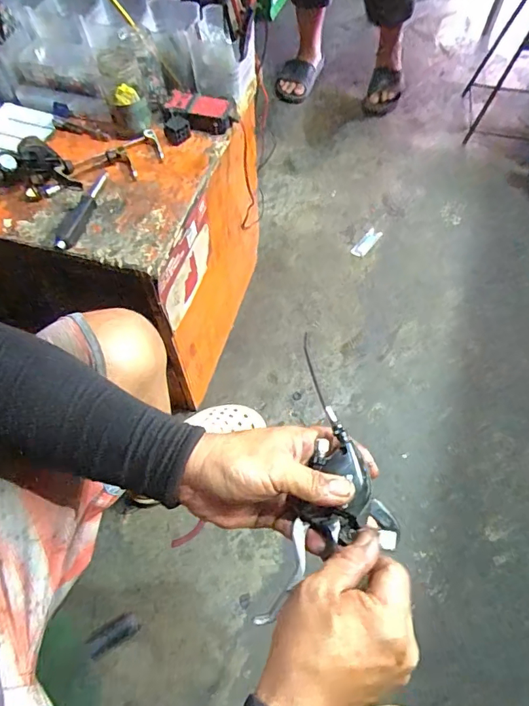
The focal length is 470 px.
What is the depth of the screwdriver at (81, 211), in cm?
63.7
